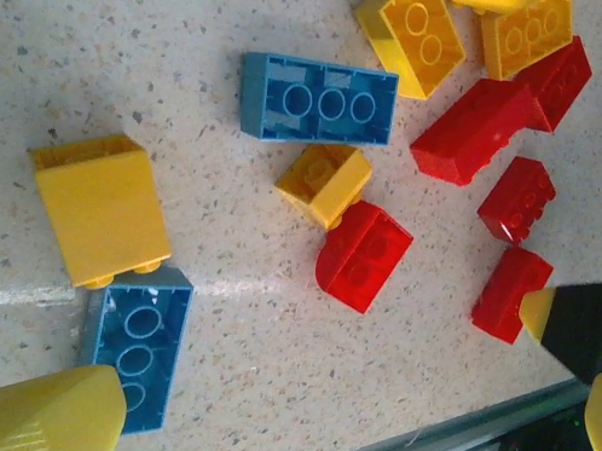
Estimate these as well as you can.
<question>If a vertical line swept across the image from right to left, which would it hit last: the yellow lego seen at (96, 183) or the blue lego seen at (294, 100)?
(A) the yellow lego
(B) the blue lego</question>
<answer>(A) the yellow lego</answer>
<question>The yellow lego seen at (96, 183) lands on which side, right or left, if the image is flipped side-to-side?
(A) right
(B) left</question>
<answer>(A) right</answer>
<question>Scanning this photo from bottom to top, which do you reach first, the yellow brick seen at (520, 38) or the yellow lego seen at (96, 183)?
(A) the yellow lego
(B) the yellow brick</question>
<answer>(A) the yellow lego</answer>
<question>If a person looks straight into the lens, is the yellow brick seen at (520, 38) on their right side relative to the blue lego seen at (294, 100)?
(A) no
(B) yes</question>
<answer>(A) no</answer>
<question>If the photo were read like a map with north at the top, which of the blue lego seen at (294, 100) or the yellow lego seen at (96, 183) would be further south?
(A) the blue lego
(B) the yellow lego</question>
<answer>(B) the yellow lego</answer>
